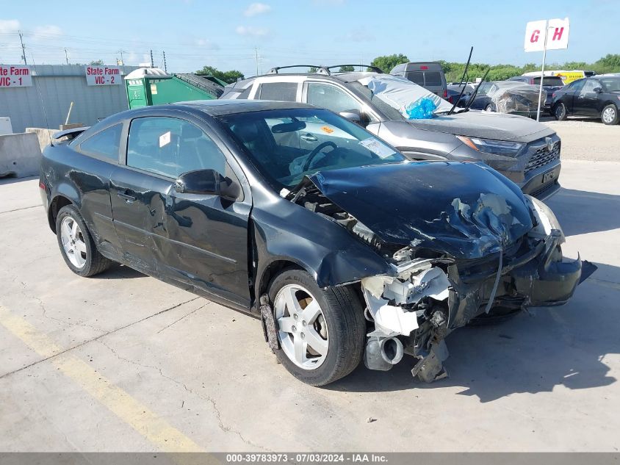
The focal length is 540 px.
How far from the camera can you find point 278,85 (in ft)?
24.2

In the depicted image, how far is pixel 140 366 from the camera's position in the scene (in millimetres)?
3774

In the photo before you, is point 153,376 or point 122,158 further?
point 122,158

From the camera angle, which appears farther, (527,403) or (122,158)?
(122,158)

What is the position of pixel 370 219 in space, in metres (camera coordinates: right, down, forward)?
(0.35, -0.08, 3.14)

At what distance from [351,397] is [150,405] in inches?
48.4

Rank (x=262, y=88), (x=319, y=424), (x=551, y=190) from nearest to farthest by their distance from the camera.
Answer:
(x=319, y=424)
(x=551, y=190)
(x=262, y=88)

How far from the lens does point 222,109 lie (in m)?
4.19

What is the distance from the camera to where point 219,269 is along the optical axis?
384 cm

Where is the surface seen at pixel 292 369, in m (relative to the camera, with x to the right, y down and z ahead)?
(-0.11, 0.88, 3.49)

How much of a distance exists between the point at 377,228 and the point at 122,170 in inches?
97.5

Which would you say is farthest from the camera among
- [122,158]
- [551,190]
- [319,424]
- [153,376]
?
[551,190]

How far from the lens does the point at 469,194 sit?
3558 mm

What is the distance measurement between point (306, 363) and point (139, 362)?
1.25 metres

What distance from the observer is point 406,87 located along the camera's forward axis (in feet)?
24.7

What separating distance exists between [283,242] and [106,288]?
2.61 metres

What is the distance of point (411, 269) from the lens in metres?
3.01

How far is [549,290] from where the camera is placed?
3517 millimetres

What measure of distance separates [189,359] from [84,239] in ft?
6.74

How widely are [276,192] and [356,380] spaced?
51.6 inches

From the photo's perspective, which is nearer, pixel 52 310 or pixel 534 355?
pixel 534 355

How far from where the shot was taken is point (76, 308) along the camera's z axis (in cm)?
477

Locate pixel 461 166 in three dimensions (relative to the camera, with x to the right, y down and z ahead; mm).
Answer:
(1143, -498, 4105)
